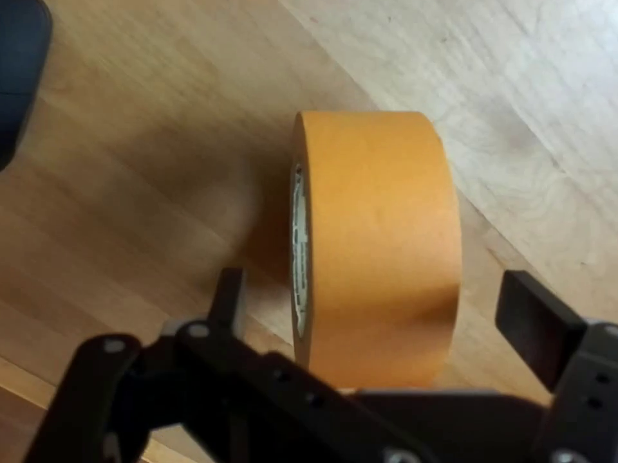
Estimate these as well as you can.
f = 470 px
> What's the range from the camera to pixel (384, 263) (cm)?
I'd say 15.6 centimetres.
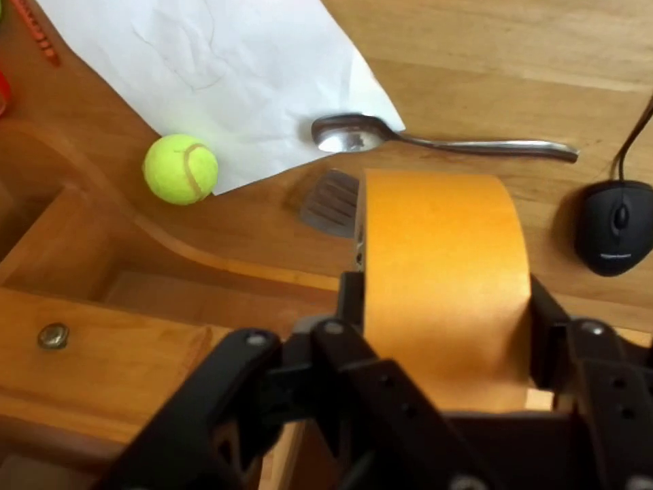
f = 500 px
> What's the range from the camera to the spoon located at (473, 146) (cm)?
I'd say 38.7 centimetres.
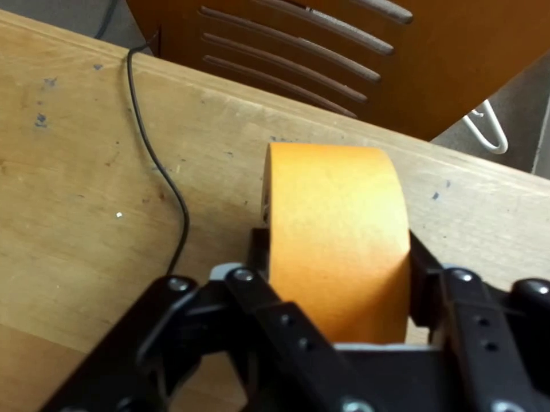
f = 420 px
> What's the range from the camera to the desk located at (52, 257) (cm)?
I'd say 25.0 centimetres.
